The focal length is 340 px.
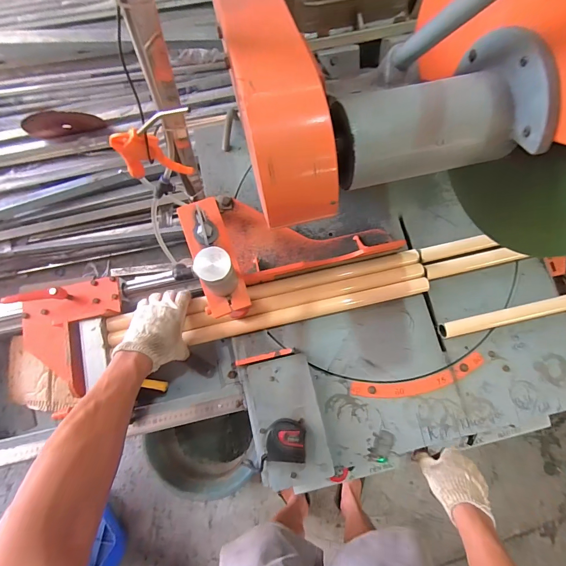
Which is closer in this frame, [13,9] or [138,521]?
[138,521]

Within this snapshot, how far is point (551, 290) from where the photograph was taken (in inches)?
25.53

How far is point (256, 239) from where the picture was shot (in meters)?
0.669

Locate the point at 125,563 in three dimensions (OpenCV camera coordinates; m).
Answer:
(-0.518, 0.924, 1.131)

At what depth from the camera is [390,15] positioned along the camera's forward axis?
20.68 inches

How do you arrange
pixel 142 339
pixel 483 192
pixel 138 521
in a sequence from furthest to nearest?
1. pixel 138 521
2. pixel 142 339
3. pixel 483 192

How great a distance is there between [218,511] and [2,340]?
87.3cm

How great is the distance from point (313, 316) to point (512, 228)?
1.111 feet

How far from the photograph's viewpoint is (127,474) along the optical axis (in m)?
1.202

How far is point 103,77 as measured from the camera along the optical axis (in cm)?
135.4

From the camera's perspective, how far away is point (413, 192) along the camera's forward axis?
69.3 centimetres

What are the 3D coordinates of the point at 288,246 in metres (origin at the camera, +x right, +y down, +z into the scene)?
(0.010, -0.070, 0.665)

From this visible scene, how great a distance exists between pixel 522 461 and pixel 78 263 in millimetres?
1809

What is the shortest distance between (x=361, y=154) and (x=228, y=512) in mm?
1273

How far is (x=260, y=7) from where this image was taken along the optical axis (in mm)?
327

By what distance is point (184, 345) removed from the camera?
1.912 feet

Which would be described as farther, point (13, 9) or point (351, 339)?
point (13, 9)

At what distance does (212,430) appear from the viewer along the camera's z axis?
1.216 meters

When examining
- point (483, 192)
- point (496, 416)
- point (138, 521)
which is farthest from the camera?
point (138, 521)

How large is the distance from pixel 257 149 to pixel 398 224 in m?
0.487

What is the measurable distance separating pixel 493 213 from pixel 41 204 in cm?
148.1

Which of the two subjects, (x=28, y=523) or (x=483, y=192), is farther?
(x=483, y=192)

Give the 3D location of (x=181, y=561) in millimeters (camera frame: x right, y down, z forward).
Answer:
(-337, 927, 1144)
